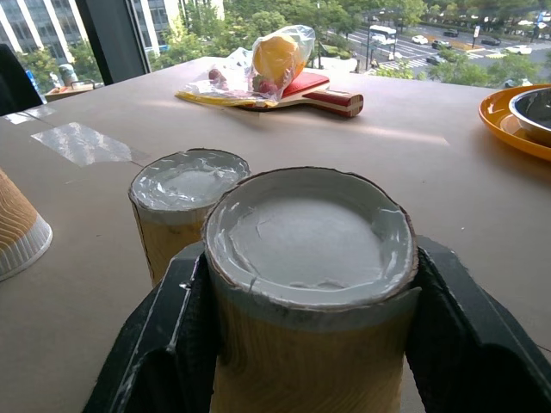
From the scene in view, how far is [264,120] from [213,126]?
6.5cm

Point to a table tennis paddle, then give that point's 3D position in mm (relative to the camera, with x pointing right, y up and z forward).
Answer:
[320, 95], at (66, 144, 440)

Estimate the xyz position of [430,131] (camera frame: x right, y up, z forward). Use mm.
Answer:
(167, 80, 355)

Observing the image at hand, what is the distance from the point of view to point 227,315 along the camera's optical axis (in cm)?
7.4

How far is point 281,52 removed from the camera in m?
0.464

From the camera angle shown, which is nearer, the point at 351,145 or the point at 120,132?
the point at 351,145

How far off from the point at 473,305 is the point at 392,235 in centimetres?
2.4

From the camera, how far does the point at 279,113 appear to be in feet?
1.494

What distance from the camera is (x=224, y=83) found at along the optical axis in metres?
0.529

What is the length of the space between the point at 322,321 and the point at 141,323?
0.109 ft

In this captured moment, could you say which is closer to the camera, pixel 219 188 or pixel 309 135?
pixel 219 188

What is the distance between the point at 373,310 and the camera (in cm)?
6.5

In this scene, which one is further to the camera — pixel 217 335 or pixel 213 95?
pixel 213 95

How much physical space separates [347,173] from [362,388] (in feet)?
0.175

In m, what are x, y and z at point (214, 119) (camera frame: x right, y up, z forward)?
(-0.073, 0.119, 0.461)

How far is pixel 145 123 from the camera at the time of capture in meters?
0.470

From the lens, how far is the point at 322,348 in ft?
0.220

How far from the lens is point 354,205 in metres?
0.092
